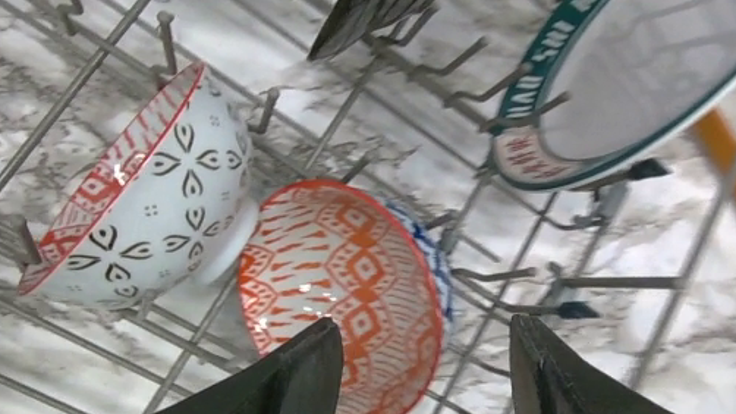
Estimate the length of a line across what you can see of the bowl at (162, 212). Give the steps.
True size: about 9.1 cm
Edges: (86, 305), (240, 122)
Size in pixels = sqrt((240 - 86)^2 + (305 - 122)^2) = 239 px
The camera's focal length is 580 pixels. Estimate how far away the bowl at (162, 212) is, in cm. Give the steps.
Depth = focal length * true size / size in pixels = 580 * 9.1 / 239 = 22.1 cm
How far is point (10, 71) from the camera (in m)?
0.29
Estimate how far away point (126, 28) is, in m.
0.30
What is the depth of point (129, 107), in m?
0.31
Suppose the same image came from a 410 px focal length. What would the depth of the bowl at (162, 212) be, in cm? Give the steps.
Depth = focal length * true size / size in pixels = 410 * 9.1 / 239 = 15.6 cm
